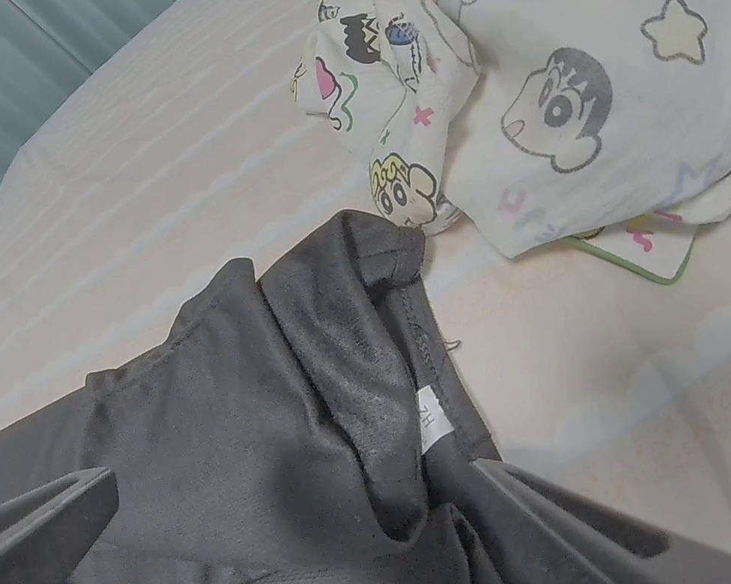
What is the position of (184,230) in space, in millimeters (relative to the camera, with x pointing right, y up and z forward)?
(-125, 43, 249)

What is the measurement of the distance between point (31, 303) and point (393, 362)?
0.40 m

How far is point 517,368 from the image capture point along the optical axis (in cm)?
13.6

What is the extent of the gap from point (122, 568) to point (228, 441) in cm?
9.2

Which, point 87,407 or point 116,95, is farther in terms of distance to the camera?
point 116,95

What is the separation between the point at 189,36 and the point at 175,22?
0.751 feet

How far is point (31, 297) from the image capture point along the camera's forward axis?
319 millimetres

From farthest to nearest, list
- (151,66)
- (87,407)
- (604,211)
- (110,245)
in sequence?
1. (151,66)
2. (110,245)
3. (87,407)
4. (604,211)

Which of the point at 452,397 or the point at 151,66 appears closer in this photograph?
the point at 452,397

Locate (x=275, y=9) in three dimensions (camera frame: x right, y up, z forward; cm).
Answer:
(-9.7, 35.1, 40.1)

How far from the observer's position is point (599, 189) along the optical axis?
11.2 centimetres

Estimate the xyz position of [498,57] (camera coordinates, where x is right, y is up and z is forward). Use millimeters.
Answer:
(56, 91, 139)

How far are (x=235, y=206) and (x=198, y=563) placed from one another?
0.20 metres

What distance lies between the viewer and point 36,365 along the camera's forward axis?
0.25 meters

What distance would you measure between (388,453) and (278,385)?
5.2 cm

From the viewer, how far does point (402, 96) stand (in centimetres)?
17.4

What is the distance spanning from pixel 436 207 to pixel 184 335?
139mm

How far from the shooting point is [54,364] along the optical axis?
0.24 metres

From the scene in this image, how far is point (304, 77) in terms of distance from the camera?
232 mm

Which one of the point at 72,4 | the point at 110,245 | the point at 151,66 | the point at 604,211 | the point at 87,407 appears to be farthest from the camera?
the point at 72,4

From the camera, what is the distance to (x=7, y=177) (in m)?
0.81

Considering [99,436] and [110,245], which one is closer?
[99,436]

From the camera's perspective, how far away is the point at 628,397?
11.8 centimetres
